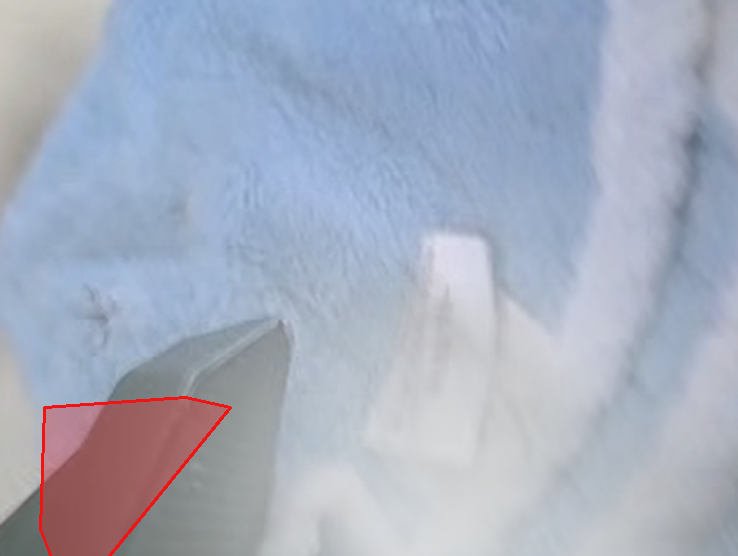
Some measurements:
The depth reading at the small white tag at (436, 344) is 0.09 m.
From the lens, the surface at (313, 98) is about 0.12 m away.
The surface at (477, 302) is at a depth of 0.09 m.
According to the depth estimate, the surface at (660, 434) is 0.08 m from the camera.
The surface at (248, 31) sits 0.13 m from the camera.
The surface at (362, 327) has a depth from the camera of 0.10 m.
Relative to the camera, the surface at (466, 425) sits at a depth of 0.09 m.
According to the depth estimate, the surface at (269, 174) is 0.12 m from the camera.
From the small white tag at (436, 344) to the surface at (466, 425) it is 0.01 m.
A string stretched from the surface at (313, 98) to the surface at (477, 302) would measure 0.04 m.
